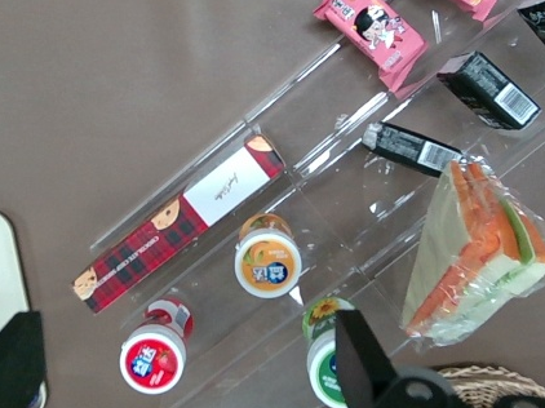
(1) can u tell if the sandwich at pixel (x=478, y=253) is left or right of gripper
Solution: right
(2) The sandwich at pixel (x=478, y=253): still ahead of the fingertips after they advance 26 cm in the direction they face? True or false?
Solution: False.
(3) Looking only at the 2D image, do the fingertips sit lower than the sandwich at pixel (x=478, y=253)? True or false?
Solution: True.
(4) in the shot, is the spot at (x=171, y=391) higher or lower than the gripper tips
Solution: Lower.
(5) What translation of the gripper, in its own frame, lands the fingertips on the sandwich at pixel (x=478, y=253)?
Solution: Right by 17.4 cm, down by 4.0 cm and forward by 16.5 cm.
